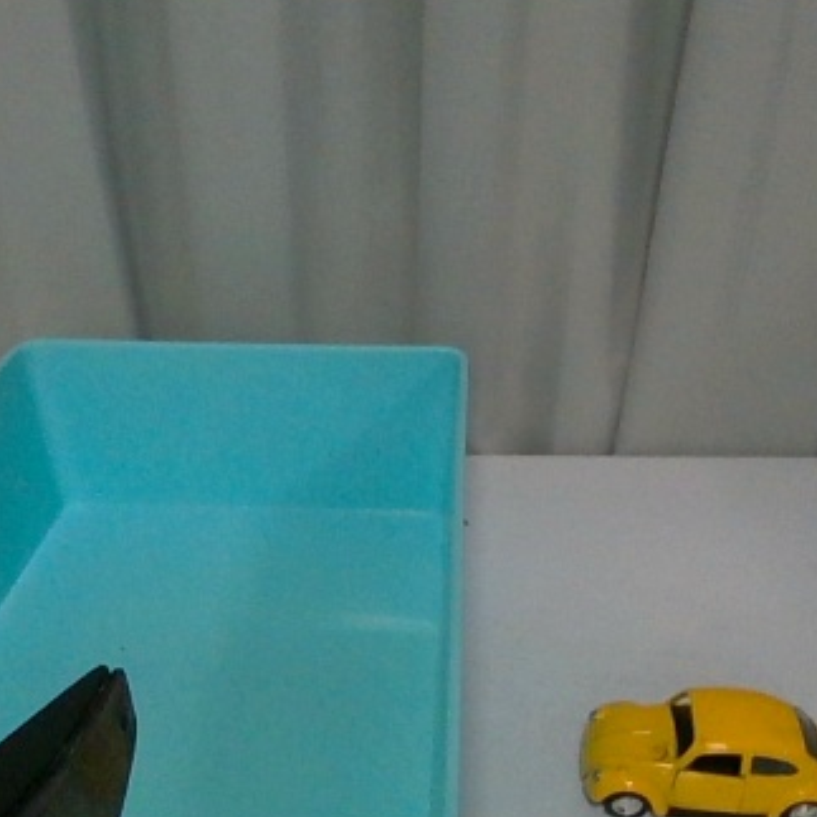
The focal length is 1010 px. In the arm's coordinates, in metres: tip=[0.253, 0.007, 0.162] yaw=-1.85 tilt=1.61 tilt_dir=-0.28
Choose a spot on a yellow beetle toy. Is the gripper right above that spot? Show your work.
Yellow beetle toy: at (717, 760)
Spot straight below the gripper: below the image
Offset right in the image: about 0.105 m
Offset up in the image: about 0.207 m
Image right, in the arm's axes = (cos(yaw), sin(yaw)) = (cos(-1.85), sin(-1.85)) = (-0.276, -0.961)
Image up, in the arm's axes = (-sin(yaw), cos(yaw)) = (0.961, -0.276)
Move = offset right * image right + offset up * image up = 0.105 * (-0.276, -0.961) + 0.207 * (0.961, -0.276) = (0.170, -0.158) m
New position = tip + move = (0.253, 0.007) + (0.170, -0.158) = (0.423, -0.151) m
Distance to move = sqrt(0.170^2 + (-0.158)^2) = 0.232 m
Lined up (within 0.02 m)? 0.232 >= 0.02, so no
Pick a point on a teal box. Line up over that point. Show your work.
Teal box: at (208, 603)
Spot straight below the gripper: below the image
Offset right in the image: about -0.115 m
Offset up in the image: about 0.339 m
Image right, in the arm's axes = (cos(yaw), sin(yaw)) = (cos(-1.85), sin(-1.85)) = (-0.276, -0.961)
Image up, in the arm's axes = (-sin(yaw), cos(yaw)) = (0.961, -0.276)
Move = offset right * image right + offset up * image up = -0.115 * (-0.276, -0.961) + 0.339 * (0.961, -0.276) = (0.358, 0.017) m
New position = tip + move = (0.253, 0.007) + (0.358, 0.017) = (0.611, 0.024) m
Distance to move = sqrt(0.358^2 + 0.017^2) = 0.358 m
Lined up to begin with (within 0.02 m)? 0.358 >= 0.02, so no
